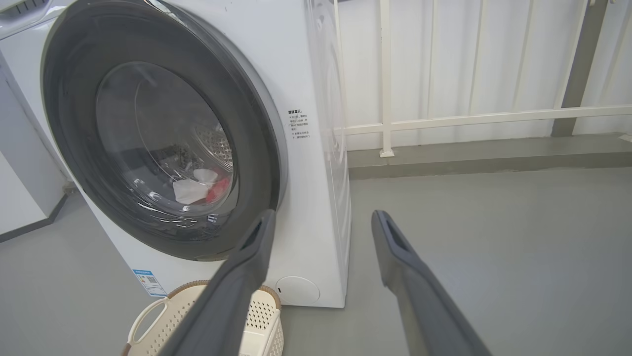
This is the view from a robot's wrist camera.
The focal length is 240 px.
Q: Is pixel (458,144) at less than 2.6 m from the camera? True or false?
A: true
Q: Can you tell how far pixel (468,288) is from the camera? I need it in metres. Leave out the unit.
A: 0.575
Q: Quick one: pixel (216,101) nearer the lens than pixel (544,334)? True or false?
A: true
